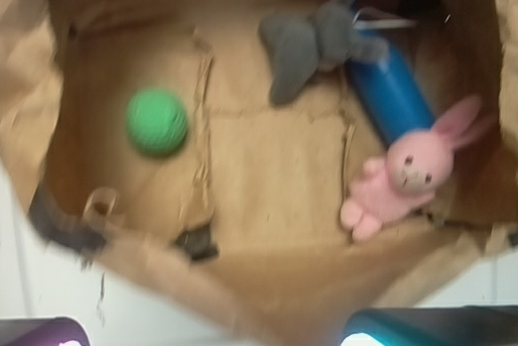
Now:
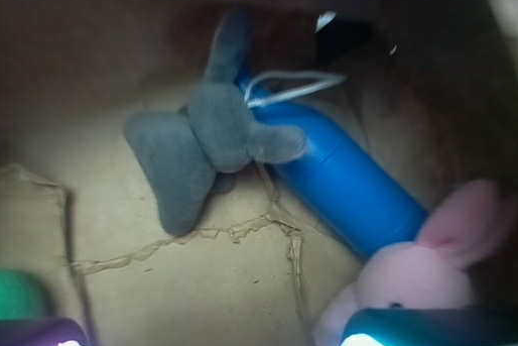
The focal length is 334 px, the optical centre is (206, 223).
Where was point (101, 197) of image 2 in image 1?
[230, 67]
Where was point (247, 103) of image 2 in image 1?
[354, 24]
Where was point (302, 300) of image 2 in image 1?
[345, 166]
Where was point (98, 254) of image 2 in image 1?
[220, 104]
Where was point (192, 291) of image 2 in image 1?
[277, 143]
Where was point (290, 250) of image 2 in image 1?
[346, 132]
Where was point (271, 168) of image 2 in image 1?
[350, 75]
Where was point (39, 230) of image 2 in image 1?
[184, 78]
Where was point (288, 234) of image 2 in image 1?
[347, 123]
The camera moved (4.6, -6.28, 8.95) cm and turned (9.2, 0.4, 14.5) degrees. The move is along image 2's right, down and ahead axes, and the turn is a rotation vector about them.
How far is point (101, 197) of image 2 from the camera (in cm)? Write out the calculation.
Match in image 1: (230, 67)
Lens distortion: small
With the camera's turn undone = (230, 67) rotated by (-9.2, -0.4, -14.5) degrees = (195, 127)
Parallax in x = 195 - 101 = 94 px
Pixels from centre = 195 - 206 = -11 px
Depth = (focal length * move right - pixels from centre * move ahead) / parallax = (334 * 4.6 - (-11) * 8.95) / 94 = (1536.4 - (-98.45)) / 94 = 1634.85 / 94 = 17.4 cm
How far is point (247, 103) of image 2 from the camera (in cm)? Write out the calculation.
Match in image 1: (354, 24)
Lens distortion: too large to triangulate
Depth ≈ 13.2 cm
